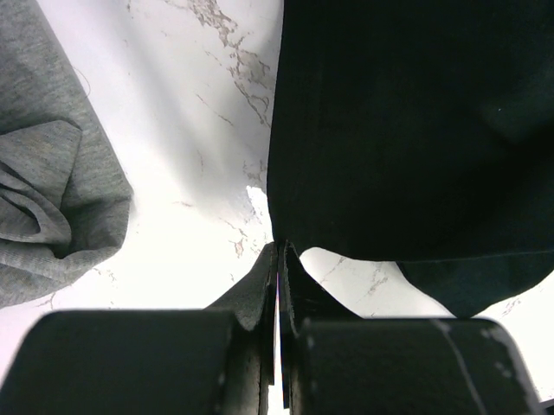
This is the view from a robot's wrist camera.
1. For the point at (479, 259) and the point at (38, 263), whose distance to the camera is larger?
the point at (479, 259)
2. From the point at (322, 312), how far is the point at (135, 13)?
137 millimetres
3. Find the depth of the point at (322, 312).
77 millimetres
4. Using depth, how far is the point at (517, 392) from the point at (178, 200)?
167 millimetres
5. Measure the straight-line distance from the point at (38, 263) to the point at (479, 259).
234 millimetres
6. distance camera the point at (517, 392)
29 millimetres
